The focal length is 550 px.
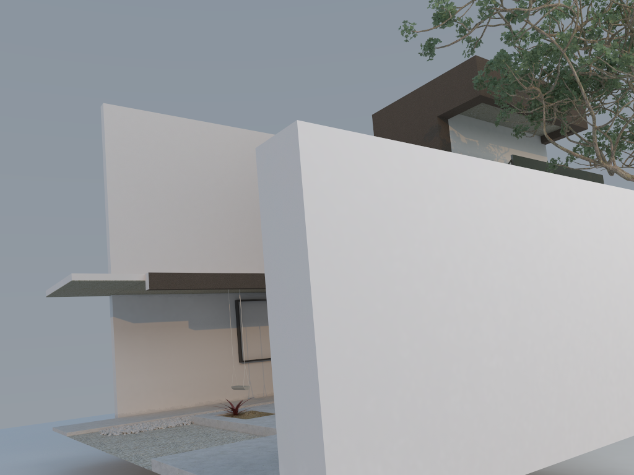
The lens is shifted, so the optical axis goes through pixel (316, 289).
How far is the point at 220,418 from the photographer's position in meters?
7.85

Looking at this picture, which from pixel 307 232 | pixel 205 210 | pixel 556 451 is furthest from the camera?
pixel 205 210

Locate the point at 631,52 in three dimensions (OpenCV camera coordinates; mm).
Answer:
(3616, -2716, 6279)

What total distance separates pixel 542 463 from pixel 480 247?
66.6 inches

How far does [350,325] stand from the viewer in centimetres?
318

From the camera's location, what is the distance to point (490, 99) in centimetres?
973

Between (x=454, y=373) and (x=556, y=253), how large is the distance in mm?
1685

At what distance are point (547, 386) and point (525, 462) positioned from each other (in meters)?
0.64

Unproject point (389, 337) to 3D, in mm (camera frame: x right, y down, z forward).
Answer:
(442, 296, 3353)

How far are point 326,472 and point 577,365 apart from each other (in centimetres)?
269

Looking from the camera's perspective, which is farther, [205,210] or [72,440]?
[72,440]

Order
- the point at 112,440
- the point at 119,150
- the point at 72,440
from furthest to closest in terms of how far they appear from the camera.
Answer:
the point at 72,440 > the point at 119,150 > the point at 112,440

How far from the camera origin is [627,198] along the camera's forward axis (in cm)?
550

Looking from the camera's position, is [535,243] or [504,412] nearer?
[504,412]

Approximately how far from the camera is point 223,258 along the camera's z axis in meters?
11.3

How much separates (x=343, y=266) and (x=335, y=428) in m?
0.93

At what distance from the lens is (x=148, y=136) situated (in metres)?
10.6

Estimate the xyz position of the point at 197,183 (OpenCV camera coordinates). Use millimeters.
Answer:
(-2429, -2157, 11138)

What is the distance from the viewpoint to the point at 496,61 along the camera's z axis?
7.75 meters

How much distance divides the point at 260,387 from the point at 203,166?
15.5 feet

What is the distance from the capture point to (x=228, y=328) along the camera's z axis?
11.1 meters

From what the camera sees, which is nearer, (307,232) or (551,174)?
(307,232)

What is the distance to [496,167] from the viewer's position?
13.9 feet
